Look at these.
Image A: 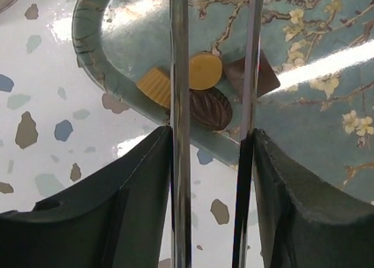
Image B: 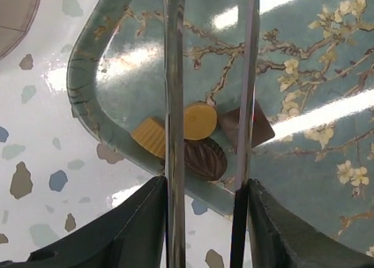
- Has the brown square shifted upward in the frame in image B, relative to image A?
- no
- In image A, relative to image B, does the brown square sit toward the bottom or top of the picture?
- top
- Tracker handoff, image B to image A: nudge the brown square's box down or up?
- up
